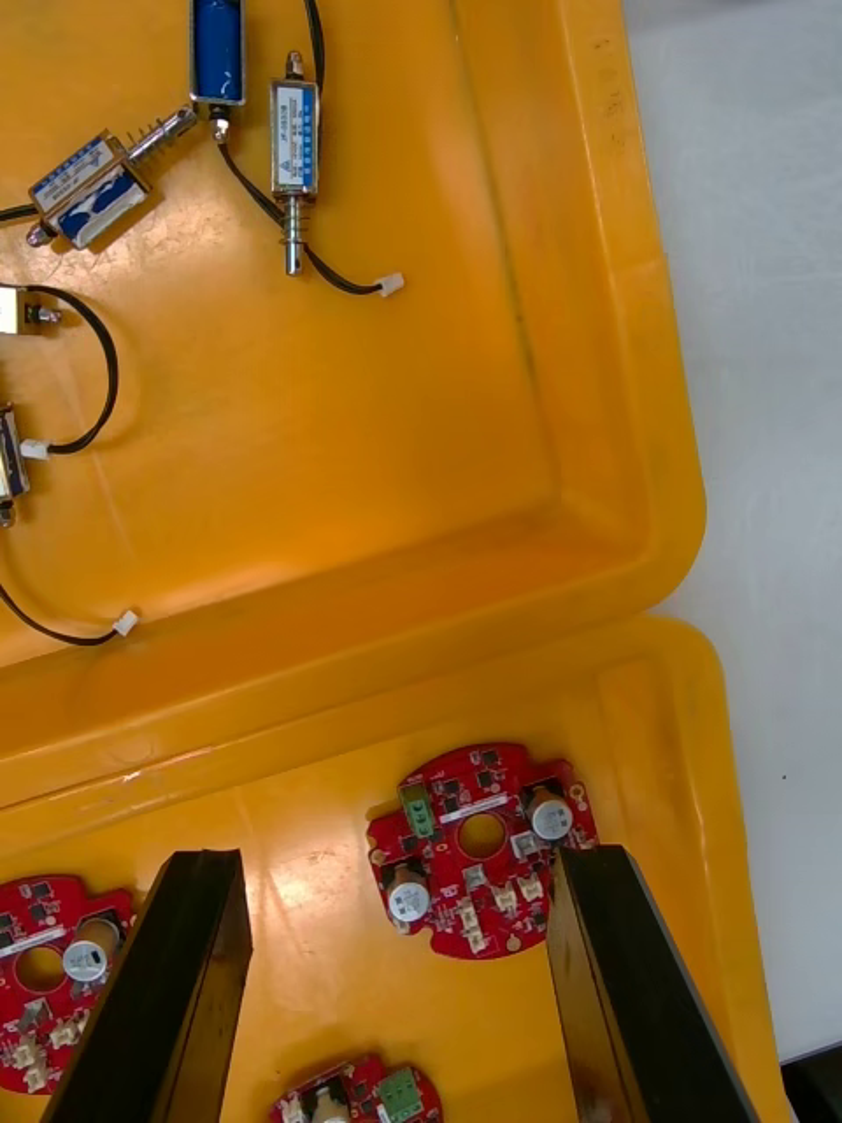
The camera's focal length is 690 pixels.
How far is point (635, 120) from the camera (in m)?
0.16
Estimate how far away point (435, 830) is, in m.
0.28
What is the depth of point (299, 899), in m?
0.28
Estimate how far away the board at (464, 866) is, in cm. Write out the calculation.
Actual span ≈ 8.3 cm
Opposite edges: (431, 929), (527, 752)
Span in the image = √((527 − 431)² + (929 − 752)²) = 201 px
Distance = focal length × actual span ÷ span in the image = 690 × 8.3 ÷ 201 = 28.5 cm
